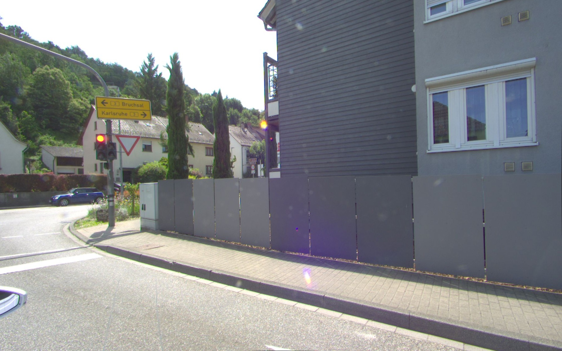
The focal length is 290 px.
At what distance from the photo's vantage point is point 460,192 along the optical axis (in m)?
4.13

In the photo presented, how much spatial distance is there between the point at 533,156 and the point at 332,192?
11.9 ft

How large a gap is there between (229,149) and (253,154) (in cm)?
3911

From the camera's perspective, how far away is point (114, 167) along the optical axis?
3432 cm

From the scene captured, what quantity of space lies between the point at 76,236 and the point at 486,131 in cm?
1071

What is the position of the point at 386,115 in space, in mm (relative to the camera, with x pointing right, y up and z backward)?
(2818, 1687, -7722)

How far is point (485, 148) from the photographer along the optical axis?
553 cm

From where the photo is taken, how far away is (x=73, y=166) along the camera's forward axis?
144 feet

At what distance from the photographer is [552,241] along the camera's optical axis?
3.58 meters

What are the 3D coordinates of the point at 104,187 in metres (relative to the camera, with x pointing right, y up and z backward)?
(-17.32, -0.66, -28.17)

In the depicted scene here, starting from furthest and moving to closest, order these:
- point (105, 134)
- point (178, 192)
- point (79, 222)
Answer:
point (105, 134) > point (79, 222) > point (178, 192)

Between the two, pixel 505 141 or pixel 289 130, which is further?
pixel 289 130

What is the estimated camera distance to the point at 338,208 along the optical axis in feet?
16.7

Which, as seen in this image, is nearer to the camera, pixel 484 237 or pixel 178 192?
pixel 484 237

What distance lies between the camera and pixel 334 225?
16.8 ft

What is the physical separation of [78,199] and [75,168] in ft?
86.4

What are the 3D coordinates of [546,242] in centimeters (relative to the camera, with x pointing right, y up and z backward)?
(334, -75, -363)

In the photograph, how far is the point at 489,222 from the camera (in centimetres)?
394

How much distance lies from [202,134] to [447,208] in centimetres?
4538

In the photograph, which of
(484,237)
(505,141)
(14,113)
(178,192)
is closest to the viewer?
(484,237)

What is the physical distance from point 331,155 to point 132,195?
9635 mm

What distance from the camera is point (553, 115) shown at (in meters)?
4.97

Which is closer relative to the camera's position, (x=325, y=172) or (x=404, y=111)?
(x=404, y=111)
